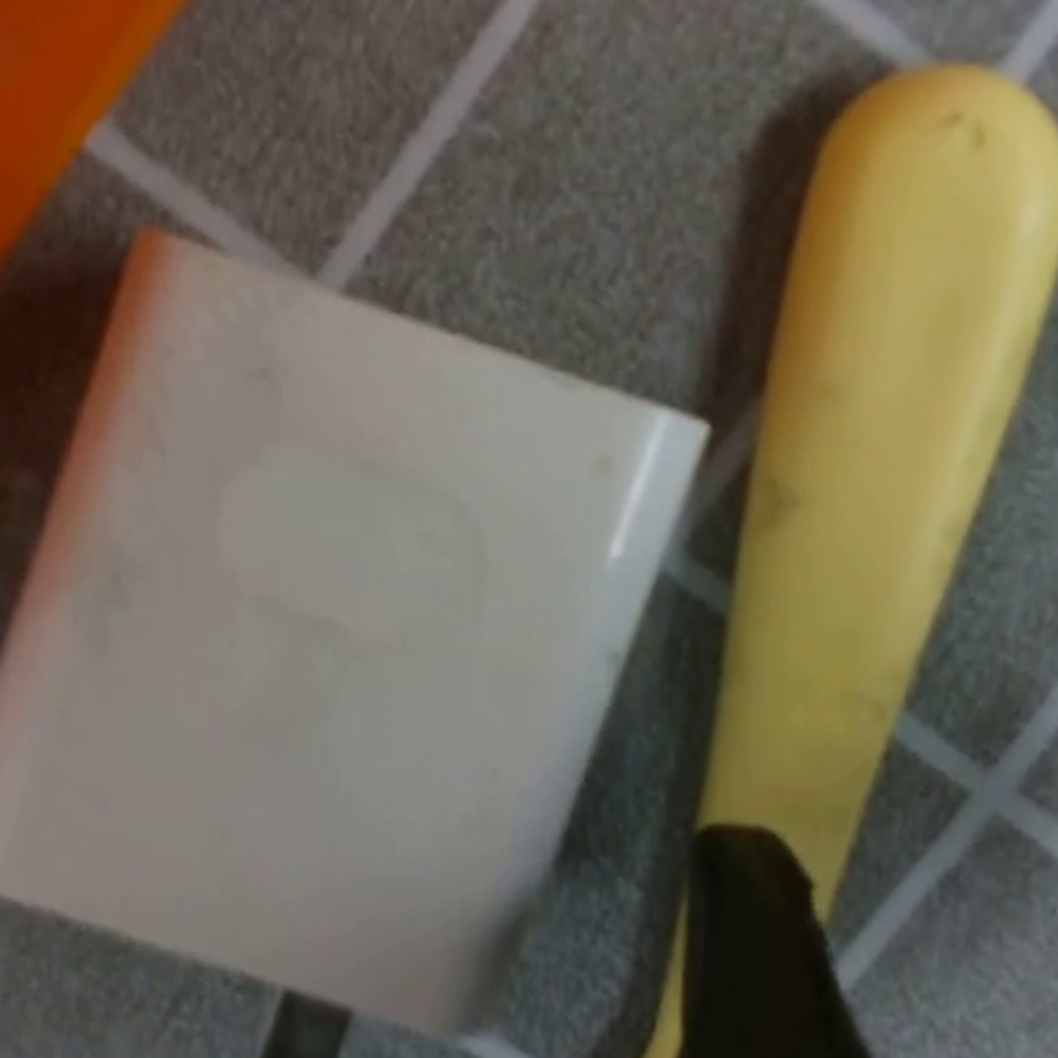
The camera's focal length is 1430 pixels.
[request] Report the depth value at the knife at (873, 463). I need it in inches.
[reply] about 4.8 in
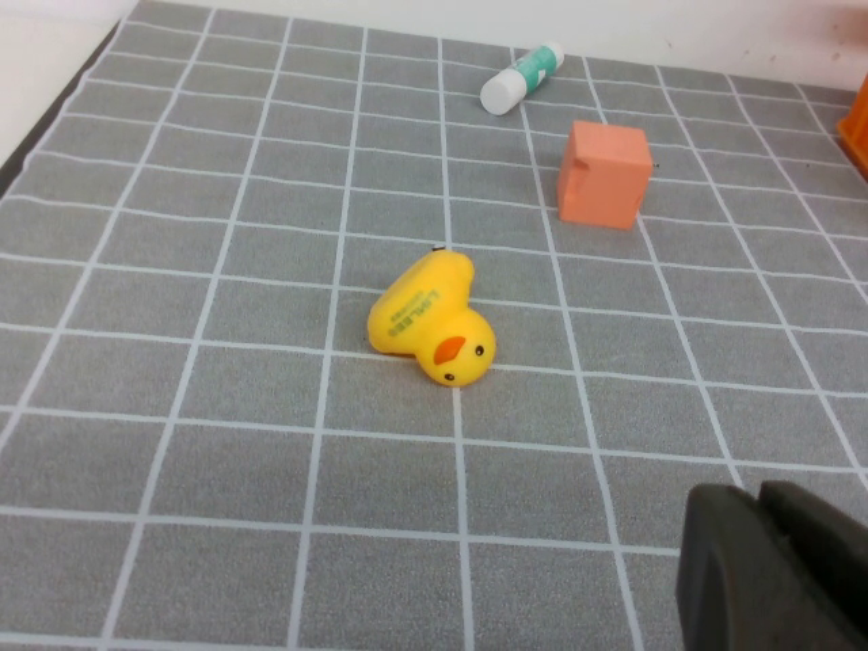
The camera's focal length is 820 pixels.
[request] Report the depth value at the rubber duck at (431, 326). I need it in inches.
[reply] about 11.7 in
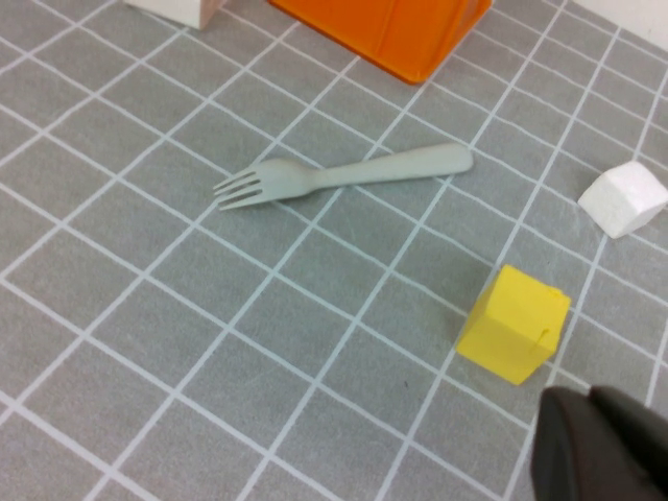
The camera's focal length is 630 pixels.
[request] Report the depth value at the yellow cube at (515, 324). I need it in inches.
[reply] about 11.2 in
